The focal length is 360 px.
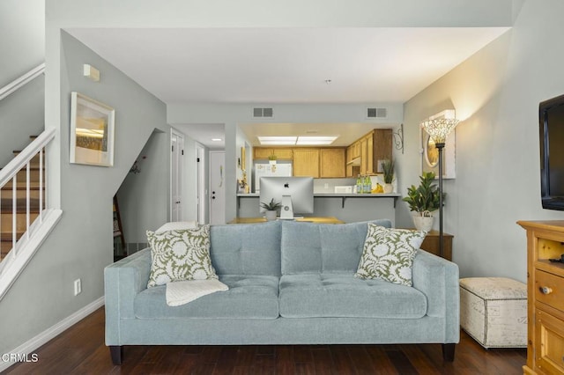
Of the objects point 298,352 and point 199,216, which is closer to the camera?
point 298,352

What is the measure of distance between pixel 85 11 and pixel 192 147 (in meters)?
4.51

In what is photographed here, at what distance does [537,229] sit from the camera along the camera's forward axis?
1.98 meters

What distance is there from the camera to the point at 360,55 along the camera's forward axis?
11.6ft

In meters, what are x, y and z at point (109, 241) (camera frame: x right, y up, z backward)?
(-1.82, -0.57, -3.82)

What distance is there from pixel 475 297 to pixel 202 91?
395 cm

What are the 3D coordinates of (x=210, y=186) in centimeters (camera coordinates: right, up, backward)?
(-183, 3, -923)

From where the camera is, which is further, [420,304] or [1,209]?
[1,209]

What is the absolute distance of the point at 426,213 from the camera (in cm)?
402

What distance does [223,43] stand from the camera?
10.6 ft

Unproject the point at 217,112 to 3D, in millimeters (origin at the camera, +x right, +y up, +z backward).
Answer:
(-1015, 1181, -5672)

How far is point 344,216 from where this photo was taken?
19.9 ft

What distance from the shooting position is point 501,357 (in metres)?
2.42

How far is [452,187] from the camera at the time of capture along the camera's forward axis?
3924 mm

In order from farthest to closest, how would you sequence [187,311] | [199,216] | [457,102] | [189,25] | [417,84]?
[199,216], [417,84], [457,102], [189,25], [187,311]

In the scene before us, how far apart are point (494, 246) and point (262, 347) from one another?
2179 millimetres

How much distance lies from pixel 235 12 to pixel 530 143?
250 centimetres

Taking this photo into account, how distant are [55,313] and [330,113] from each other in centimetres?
432

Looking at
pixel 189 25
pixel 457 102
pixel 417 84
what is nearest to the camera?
pixel 189 25

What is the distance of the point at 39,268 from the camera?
267cm

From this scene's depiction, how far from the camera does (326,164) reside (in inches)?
326

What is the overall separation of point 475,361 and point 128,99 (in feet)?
13.7

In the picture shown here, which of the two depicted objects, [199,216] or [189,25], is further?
[199,216]
